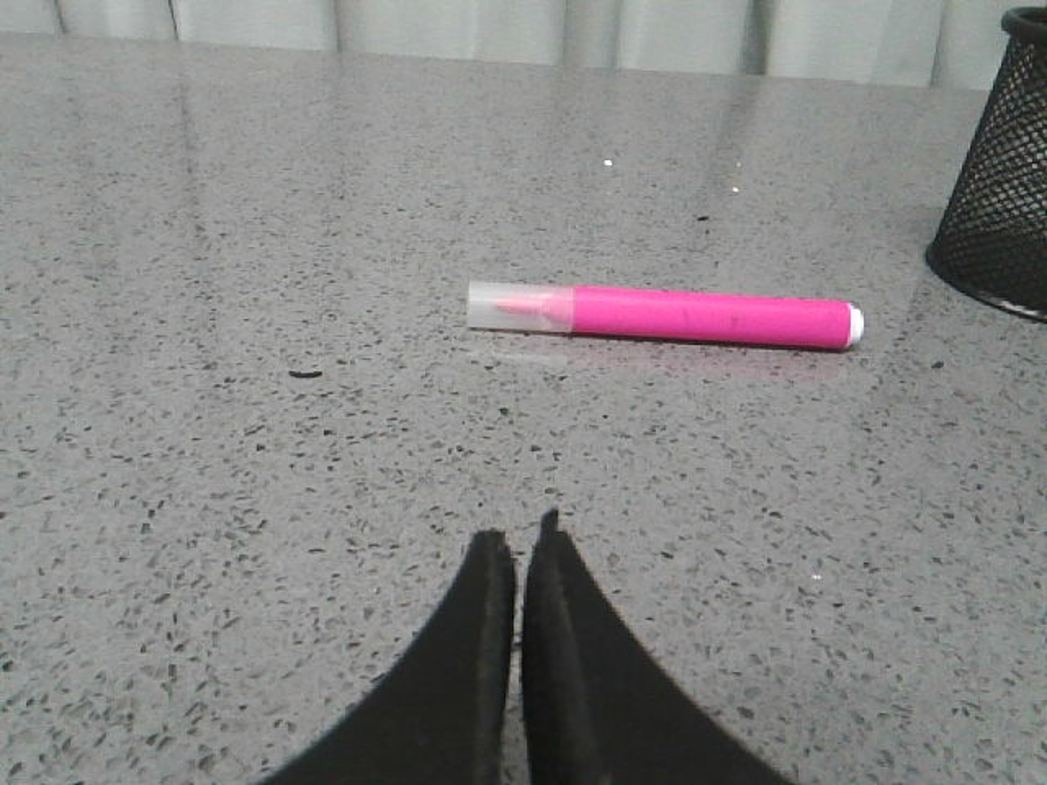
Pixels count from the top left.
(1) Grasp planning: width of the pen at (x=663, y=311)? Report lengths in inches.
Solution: 0.6 inches
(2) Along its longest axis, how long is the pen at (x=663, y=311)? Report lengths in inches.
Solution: 5.1 inches
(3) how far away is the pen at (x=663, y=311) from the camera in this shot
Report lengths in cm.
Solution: 26.3 centimetres
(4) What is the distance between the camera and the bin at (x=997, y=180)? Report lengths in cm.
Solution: 29.3 centimetres
